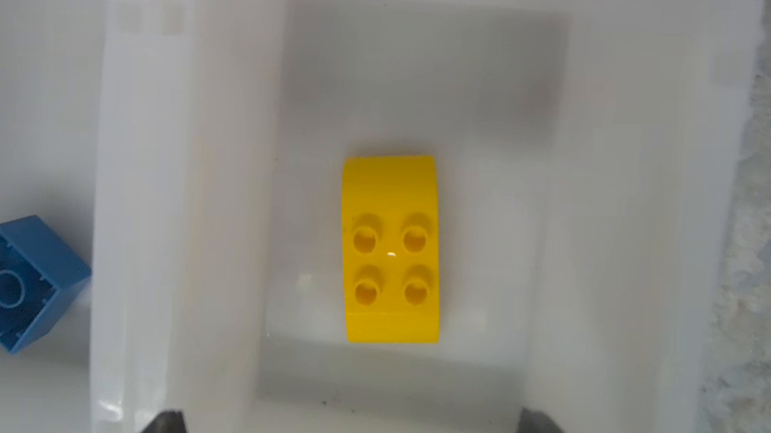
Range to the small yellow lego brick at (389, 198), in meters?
approx. 0.159 m
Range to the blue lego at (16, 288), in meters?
approx. 0.174 m
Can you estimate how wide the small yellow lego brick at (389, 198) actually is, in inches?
approx. 1.2 in
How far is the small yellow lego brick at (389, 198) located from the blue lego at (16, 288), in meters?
approx. 0.137 m
